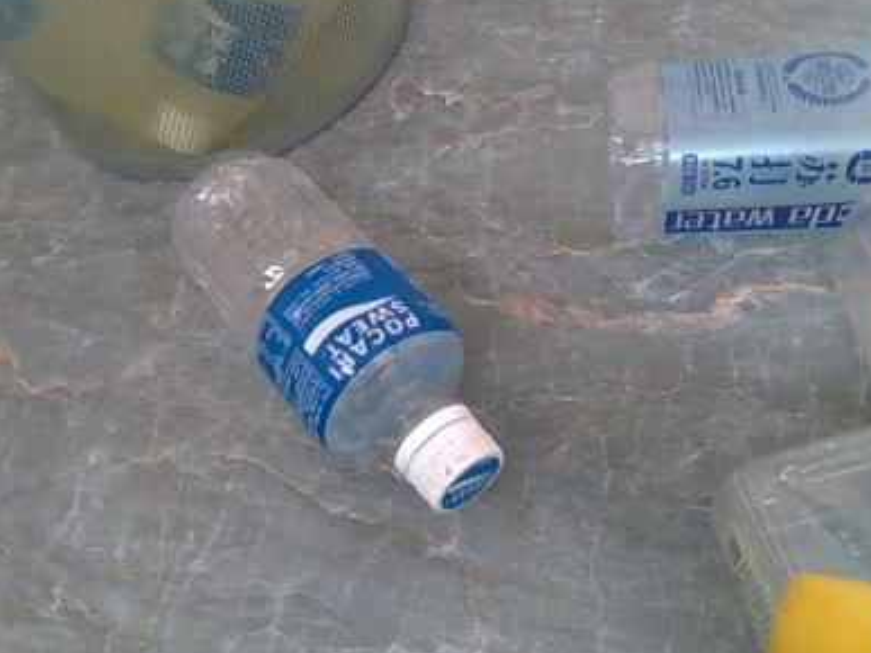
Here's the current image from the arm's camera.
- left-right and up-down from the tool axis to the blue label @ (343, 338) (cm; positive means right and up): (0.4, -7.1)
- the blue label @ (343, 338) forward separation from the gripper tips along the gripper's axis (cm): 18.7
